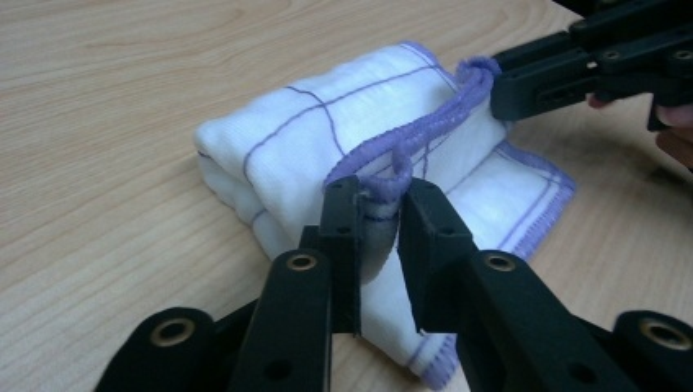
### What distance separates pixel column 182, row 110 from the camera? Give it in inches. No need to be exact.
That's 7 in.

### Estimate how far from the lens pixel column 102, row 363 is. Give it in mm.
The depth is 108 mm.

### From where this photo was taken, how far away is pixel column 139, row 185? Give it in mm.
Roughly 147 mm.

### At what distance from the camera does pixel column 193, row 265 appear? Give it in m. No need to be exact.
I'd say 0.13 m.

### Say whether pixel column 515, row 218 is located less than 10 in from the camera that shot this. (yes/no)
yes

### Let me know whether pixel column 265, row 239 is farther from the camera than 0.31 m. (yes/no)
no

